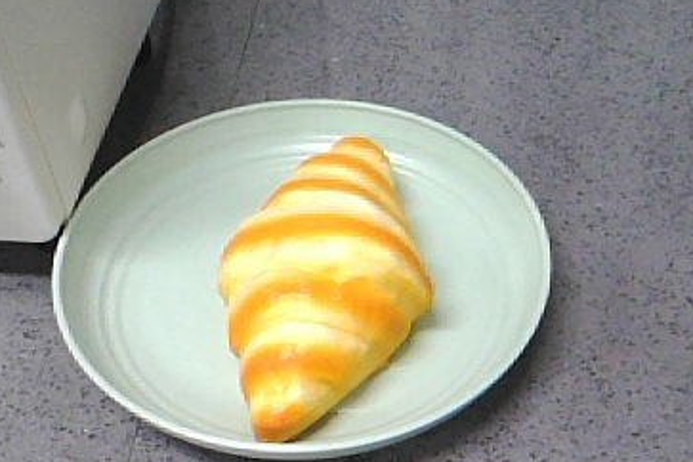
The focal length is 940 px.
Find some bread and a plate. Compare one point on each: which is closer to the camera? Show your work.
Bread: pixel (327, 285), depth ~ 33.8 cm
Plate: pixel (140, 312), depth ~ 38.6 cm
Depths: 33.8 < 38.6
Closer to the camera: bread
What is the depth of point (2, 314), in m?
0.394
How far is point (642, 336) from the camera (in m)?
0.378
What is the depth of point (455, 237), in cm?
40.6
